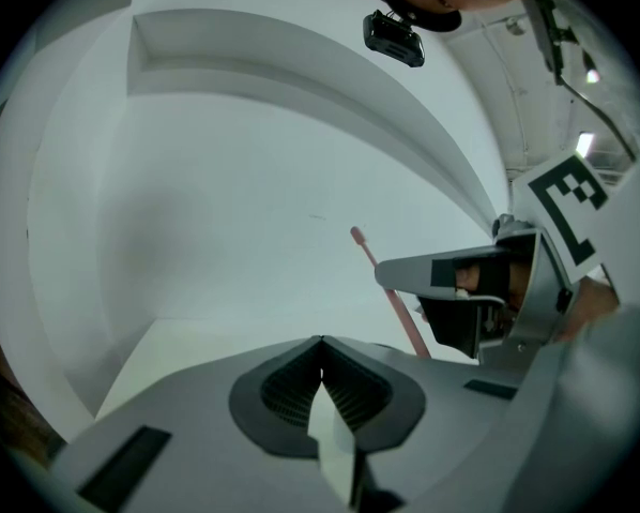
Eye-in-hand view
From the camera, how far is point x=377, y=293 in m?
0.610 m
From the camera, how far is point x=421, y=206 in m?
0.659 m
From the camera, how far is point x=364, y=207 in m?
0.506 m
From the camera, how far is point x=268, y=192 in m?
0.367 m
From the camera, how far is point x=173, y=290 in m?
0.301 m
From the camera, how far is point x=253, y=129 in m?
0.317 m
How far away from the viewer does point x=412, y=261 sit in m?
0.120 m
